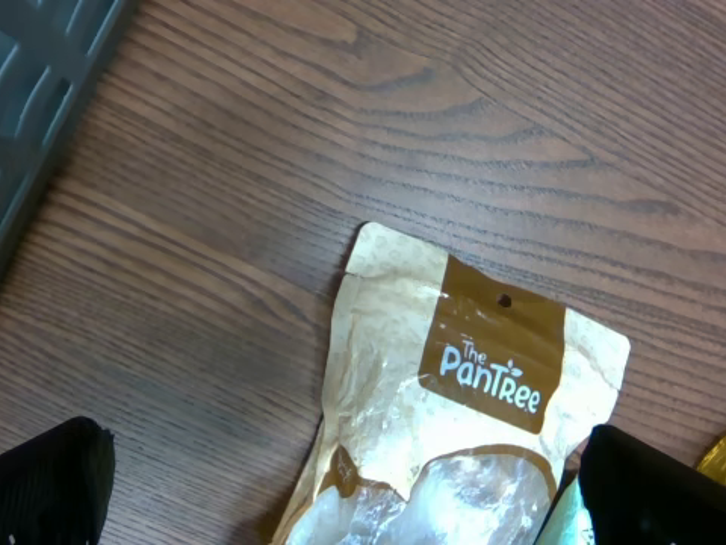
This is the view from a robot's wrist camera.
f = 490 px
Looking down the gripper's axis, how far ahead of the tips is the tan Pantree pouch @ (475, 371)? Estimated 103 millimetres.
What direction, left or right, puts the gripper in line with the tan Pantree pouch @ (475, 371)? Right.
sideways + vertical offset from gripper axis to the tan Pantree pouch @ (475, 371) Move 60 millimetres right and 60 millimetres down.
